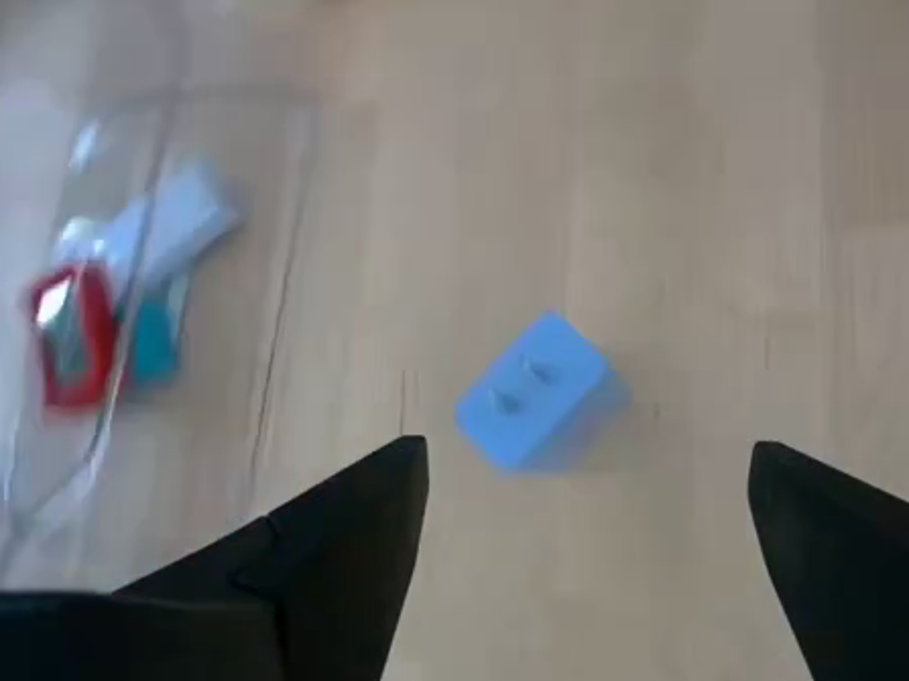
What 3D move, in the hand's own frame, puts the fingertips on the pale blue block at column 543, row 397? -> 0.4 cm left, 3.0 cm down, 9.6 cm forward
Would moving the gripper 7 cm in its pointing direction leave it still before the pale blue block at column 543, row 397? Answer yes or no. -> yes
